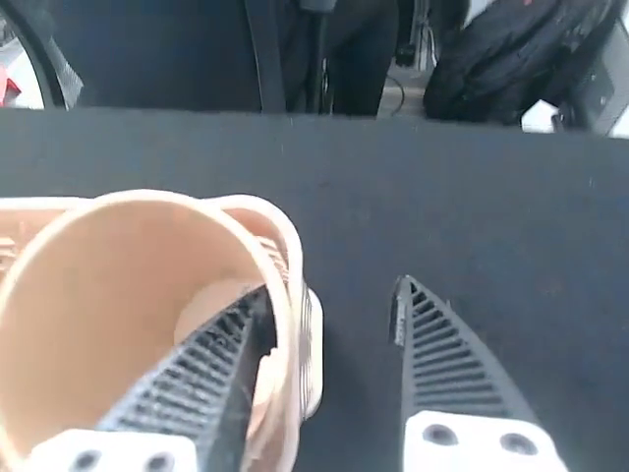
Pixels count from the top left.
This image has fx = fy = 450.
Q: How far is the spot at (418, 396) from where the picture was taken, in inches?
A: 3.5
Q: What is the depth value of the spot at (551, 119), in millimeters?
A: 1038
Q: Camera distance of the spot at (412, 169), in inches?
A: 13.4
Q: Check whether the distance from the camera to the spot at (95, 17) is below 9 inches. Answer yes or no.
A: no
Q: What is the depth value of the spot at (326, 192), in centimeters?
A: 33.4
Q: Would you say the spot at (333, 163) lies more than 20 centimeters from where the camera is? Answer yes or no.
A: yes
